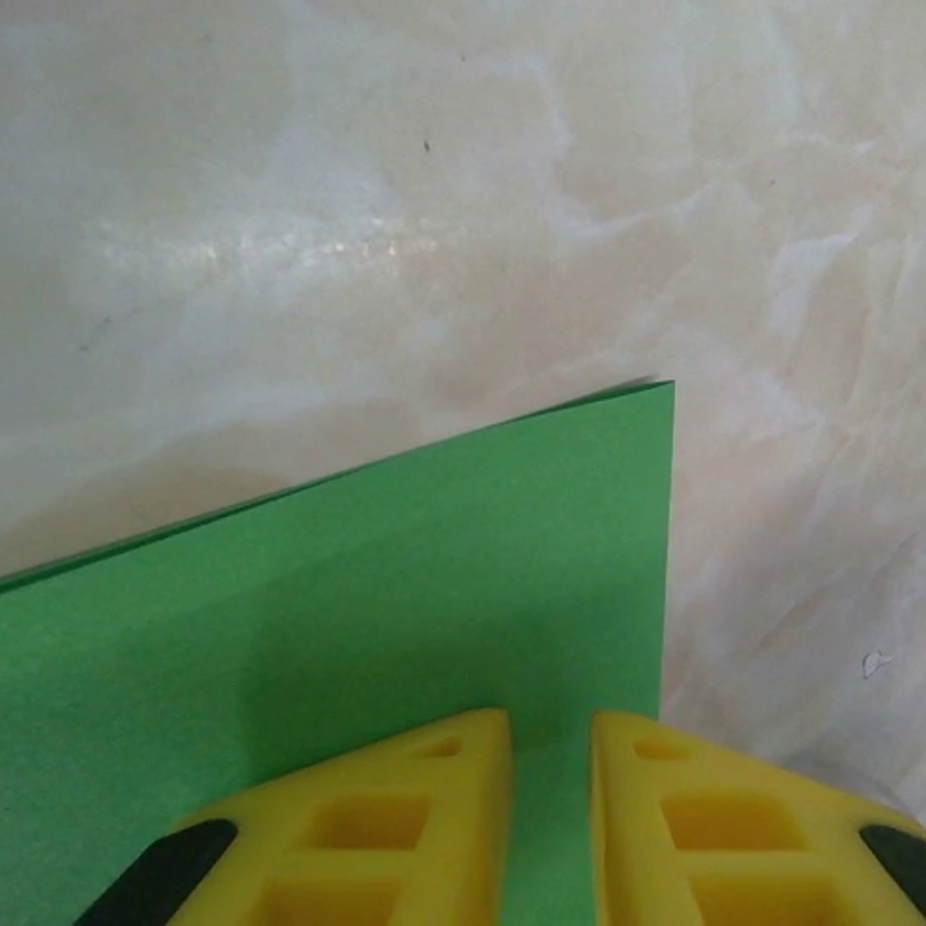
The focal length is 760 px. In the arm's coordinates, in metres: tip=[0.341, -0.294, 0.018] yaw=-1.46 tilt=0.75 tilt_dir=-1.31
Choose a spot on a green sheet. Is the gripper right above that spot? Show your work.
Green sheet: pixel (120, 685)
Spot straight below the gripper: (532, 736)
Error right in the image ≈ -0.042 m
Error up in the image ≈ 0.027 m
Image right, in the arm's axes = (cos(yaw), sin(yaw)) = (cos(-1.46), sin(-1.46)) = (0.111, -0.994)
Image up, in the arm's axes = (-sin(yaw), cos(yaw)) = (0.994, 0.111)
Move = error right × image right + error up × image up = -0.042 × (0.111, -0.994) + 0.027 × (0.994, 0.111) = (0.022, 0.045) m
Target = tip + move = (0.341, -0.294) + (0.022, 0.045) = (0.363, -0.249) m
Length of the move = √(0.022² + 0.045²) = 0.050 m
Lined up (within 0.02 m)? 0.050 ≥ 0.02, so no
